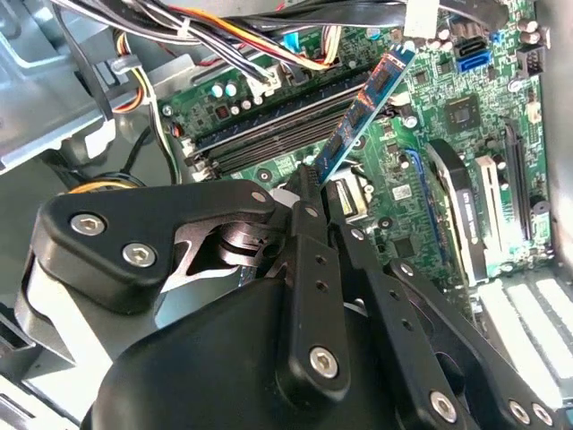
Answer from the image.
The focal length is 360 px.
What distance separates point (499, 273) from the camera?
Roughly 308 millimetres.
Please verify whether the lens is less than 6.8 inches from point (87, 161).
Nope.
